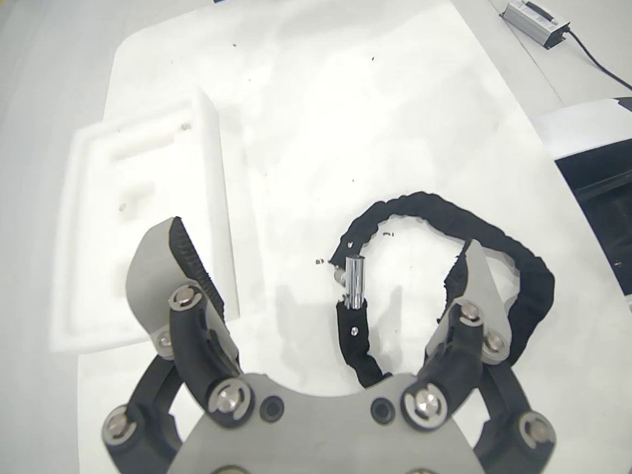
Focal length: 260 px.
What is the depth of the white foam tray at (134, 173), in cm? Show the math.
Physical size ≈ 20.7 cm
Opposite edges: (57, 231), (227, 212)
Size in pixels = sqrt((227 - 57)^2 + (231 - 212)^2) = 171 px
Depth = focal length * physical size / size in pixels = 260 * 20.7 / 171 = 31.5 cm
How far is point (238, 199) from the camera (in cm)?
32.6
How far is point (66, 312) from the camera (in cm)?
26.4
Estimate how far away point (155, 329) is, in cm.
8.4
